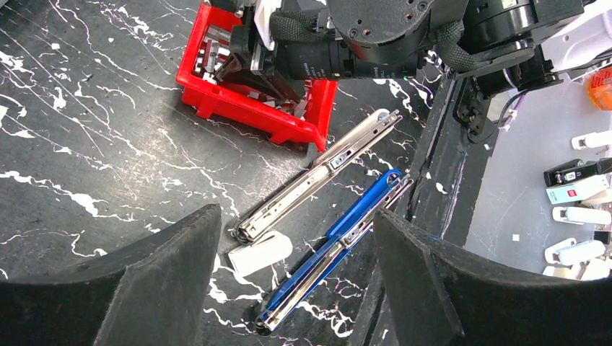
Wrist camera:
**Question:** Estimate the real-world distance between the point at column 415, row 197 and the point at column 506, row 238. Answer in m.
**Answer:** Around 0.226 m, point to point.

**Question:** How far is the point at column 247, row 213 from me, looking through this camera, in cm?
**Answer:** It's 36.4 cm away.

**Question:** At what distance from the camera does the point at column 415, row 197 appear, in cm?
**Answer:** Somewhere near 48.6 cm.

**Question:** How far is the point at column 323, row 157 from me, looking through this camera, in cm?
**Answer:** It's 41.2 cm away.

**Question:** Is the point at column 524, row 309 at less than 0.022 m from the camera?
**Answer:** no

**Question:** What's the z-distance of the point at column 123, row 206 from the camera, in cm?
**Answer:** I'd say 31.0 cm.

